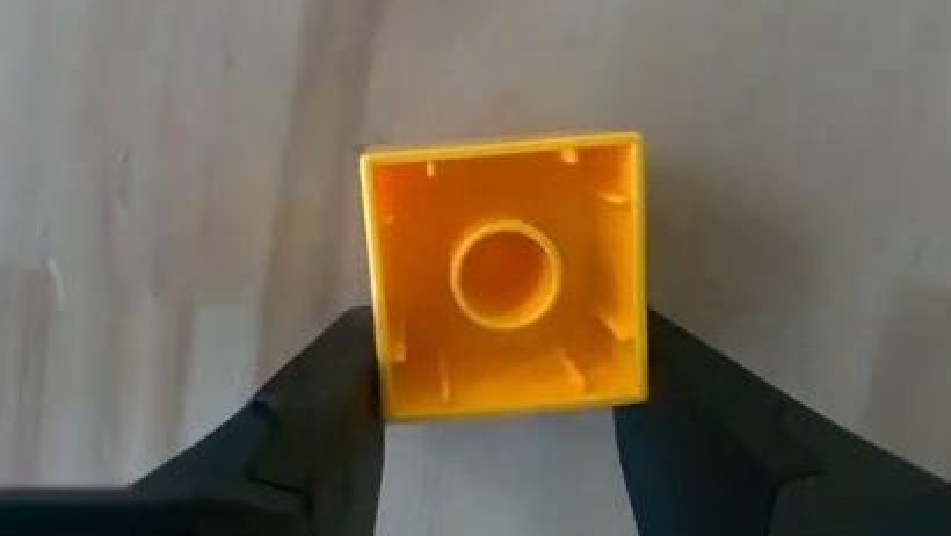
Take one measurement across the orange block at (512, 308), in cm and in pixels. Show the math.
Real size ≈ 3.0 cm
Endpoints: (499, 142), (520, 410)
Size in the image = √((520 − 499)² + (410 − 142)²) = 269 px
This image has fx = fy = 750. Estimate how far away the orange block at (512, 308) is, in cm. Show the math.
Depth = focal length × real size ÷ size in the image = 750 × 3.0 ÷ 269 = 8.4 cm
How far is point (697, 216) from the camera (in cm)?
11.4
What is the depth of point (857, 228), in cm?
11.6
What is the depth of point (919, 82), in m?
0.11
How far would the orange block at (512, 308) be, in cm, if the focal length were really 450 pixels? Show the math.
Depth = focal length × real size ÷ size in the image = 450 × 3.0 ÷ 269 = 5.0 cm
